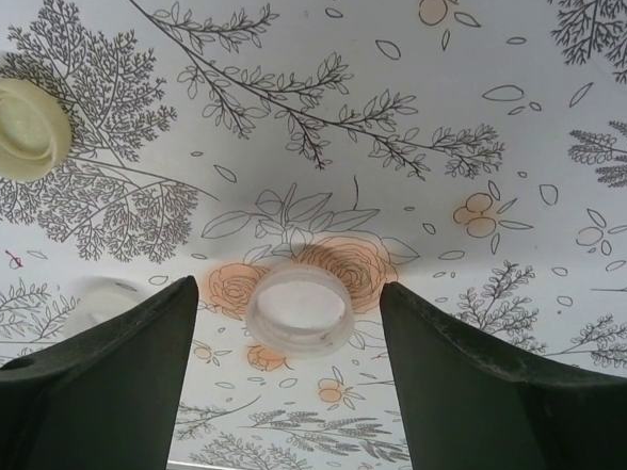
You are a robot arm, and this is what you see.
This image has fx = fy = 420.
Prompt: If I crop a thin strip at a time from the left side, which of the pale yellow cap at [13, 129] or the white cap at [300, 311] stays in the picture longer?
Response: the white cap

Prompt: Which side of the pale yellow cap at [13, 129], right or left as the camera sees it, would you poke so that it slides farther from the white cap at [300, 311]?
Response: right

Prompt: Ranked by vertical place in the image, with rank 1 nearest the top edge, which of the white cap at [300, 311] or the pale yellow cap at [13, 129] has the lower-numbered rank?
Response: the pale yellow cap

